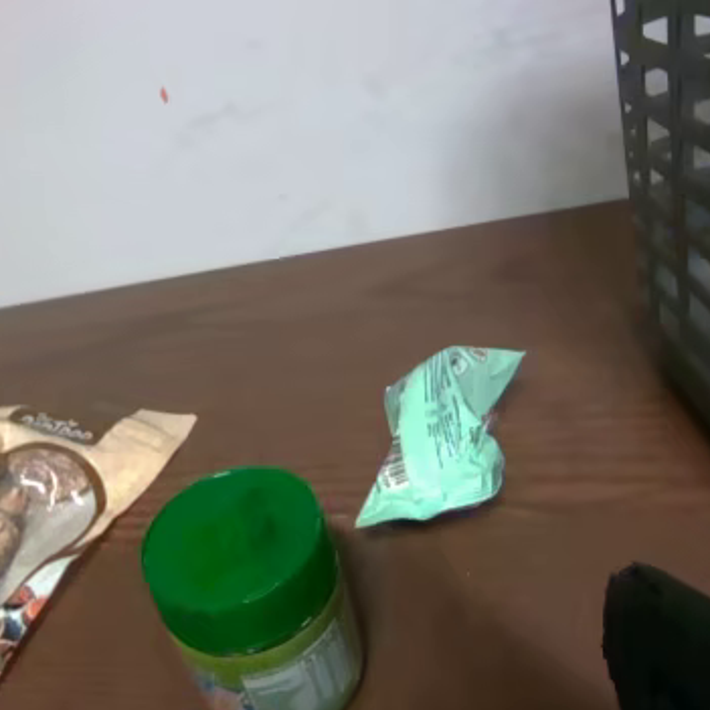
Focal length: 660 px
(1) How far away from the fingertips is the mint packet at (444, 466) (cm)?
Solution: 21.1 centimetres.
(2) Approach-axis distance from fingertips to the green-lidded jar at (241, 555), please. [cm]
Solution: 9.9 centimetres.
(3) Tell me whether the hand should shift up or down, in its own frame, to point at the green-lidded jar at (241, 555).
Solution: Down.
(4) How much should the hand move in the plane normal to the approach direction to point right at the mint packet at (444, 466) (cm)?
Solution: Right by 7.2 centimetres / down by 9.7 centimetres.
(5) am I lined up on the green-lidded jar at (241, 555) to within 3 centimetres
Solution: No.
